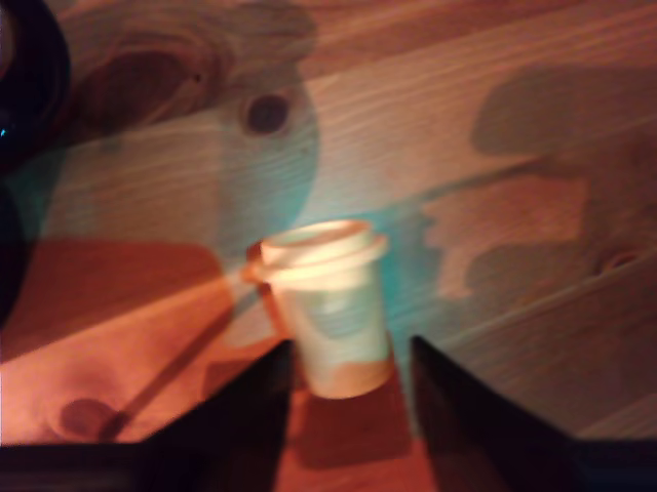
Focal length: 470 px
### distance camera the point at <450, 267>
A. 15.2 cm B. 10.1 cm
A

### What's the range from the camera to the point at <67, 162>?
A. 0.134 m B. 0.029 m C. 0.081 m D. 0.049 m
A

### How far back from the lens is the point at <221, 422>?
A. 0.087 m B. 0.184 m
A

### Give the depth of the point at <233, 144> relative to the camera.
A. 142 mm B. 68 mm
A

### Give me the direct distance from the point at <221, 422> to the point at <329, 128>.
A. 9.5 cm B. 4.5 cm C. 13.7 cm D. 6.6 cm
A

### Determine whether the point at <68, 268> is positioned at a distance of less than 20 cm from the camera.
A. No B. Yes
B

